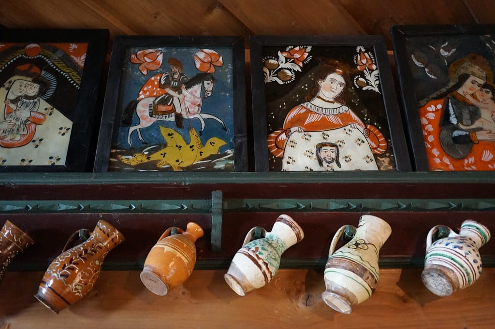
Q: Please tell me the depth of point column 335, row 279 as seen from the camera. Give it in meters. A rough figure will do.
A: 1.2 metres.
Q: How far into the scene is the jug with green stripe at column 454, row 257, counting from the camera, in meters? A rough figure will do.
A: 1.3 metres.
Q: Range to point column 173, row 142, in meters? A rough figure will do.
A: 1.5 metres.
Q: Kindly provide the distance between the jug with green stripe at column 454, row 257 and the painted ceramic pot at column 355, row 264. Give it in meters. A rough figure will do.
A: 0.2 metres.
